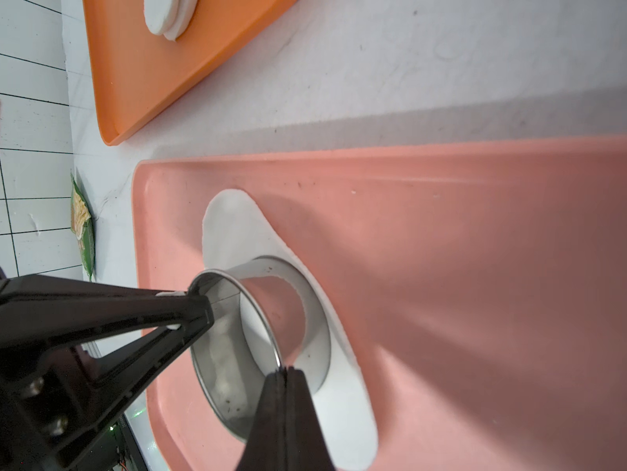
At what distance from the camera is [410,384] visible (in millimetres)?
106

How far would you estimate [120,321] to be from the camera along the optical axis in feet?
0.34

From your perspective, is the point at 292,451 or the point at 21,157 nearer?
the point at 292,451

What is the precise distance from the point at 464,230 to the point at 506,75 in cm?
4.1

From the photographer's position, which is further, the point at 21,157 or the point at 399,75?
the point at 21,157

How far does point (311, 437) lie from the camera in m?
0.07

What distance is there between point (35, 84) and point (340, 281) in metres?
0.64

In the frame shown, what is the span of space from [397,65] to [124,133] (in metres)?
0.27

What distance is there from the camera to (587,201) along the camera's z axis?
7.1 cm

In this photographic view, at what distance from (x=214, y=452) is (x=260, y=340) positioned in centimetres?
14.1

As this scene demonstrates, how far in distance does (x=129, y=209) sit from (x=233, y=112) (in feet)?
0.69

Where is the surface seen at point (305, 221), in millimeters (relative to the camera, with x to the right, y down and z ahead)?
(-4, -6, 122)

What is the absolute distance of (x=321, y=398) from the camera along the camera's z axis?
0.12m

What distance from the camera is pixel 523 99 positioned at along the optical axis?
77 millimetres

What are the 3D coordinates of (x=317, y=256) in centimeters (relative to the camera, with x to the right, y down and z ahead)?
(0.1, 0.9, 12.0)

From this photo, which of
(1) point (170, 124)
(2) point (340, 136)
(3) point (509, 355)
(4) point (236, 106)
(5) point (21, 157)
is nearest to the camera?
(3) point (509, 355)

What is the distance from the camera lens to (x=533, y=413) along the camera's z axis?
0.08 m

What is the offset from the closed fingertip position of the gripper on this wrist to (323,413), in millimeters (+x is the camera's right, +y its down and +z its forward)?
(13, 28, 32)

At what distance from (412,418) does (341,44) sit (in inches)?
5.48

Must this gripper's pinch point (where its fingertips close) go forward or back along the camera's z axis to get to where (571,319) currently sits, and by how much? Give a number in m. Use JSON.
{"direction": "back", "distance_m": 0.019}

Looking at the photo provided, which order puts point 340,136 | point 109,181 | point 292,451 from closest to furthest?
point 292,451 → point 340,136 → point 109,181

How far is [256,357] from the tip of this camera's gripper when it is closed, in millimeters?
54

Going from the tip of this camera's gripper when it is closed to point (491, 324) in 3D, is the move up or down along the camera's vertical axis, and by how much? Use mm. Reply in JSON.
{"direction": "up", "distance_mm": 25}

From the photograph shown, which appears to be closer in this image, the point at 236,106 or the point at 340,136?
the point at 340,136

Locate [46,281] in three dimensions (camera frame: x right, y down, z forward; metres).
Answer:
(-0.117, 0.019, 0.104)

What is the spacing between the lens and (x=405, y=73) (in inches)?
3.68

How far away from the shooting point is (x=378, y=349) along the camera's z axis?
0.11 meters
